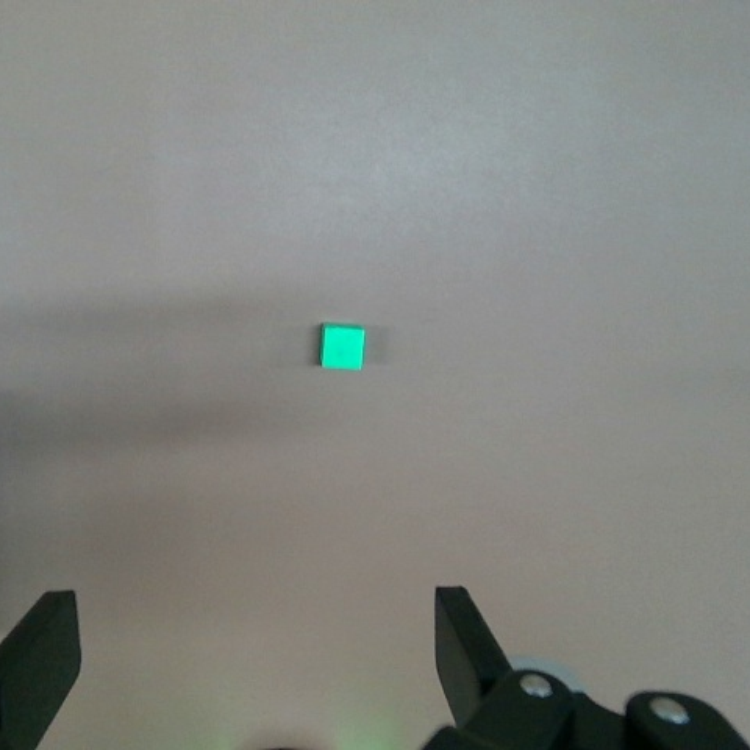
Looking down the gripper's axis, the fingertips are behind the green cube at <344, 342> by 37.8 cm.
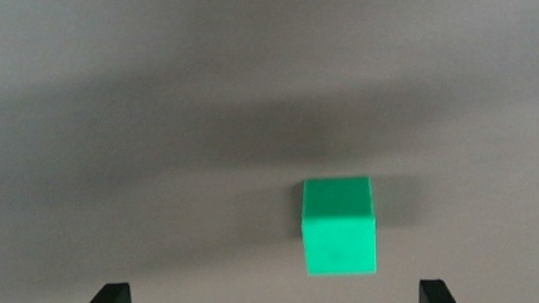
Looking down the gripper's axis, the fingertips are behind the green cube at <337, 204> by 7.7 cm.
